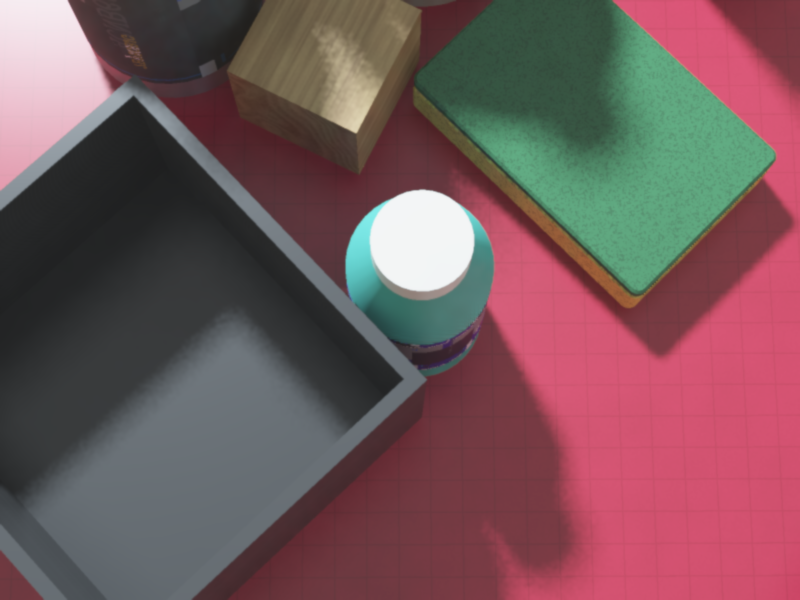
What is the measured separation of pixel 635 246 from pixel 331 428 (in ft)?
0.399

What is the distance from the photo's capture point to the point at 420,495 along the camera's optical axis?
556 mm

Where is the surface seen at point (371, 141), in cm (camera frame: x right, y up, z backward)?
(-1.0, 5.6, -57.1)

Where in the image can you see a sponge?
[593, 134]

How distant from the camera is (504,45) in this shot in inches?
22.15

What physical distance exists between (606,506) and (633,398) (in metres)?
0.039

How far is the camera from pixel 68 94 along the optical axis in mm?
586

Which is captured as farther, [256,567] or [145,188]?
[145,188]

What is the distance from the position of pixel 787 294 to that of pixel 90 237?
24.8 cm

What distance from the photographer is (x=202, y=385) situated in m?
0.560

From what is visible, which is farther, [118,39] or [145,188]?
[145,188]

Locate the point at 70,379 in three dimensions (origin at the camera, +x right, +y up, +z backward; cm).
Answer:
(-11.5, -2.8, -56.0)

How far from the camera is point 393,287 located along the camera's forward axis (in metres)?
0.472

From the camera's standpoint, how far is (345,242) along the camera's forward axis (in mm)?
574

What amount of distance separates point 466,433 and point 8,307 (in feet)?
0.546

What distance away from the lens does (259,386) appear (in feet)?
1.838

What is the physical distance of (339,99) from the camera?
1.754ft
